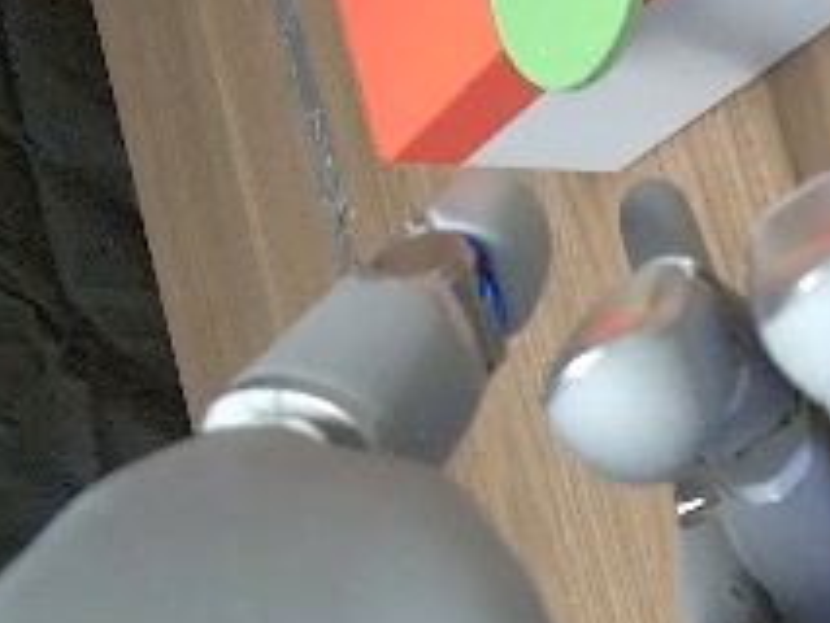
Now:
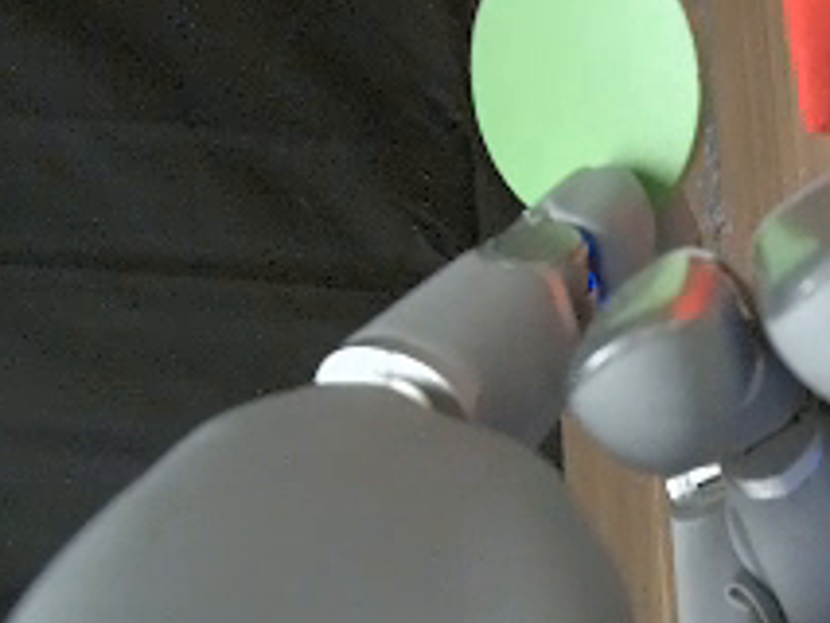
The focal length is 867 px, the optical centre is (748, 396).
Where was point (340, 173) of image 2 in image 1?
out of view
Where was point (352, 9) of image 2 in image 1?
out of view
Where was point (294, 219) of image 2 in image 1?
out of view
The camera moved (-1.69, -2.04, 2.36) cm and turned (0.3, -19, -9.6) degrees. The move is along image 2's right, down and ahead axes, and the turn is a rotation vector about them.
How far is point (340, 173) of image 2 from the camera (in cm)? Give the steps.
Match in image 1: out of view, so can't triangulate
Estimated depth ≈ 61.7 cm
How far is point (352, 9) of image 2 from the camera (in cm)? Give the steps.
Match in image 1: out of view, so can't triangulate
Estimated depth ≈ 63.1 cm
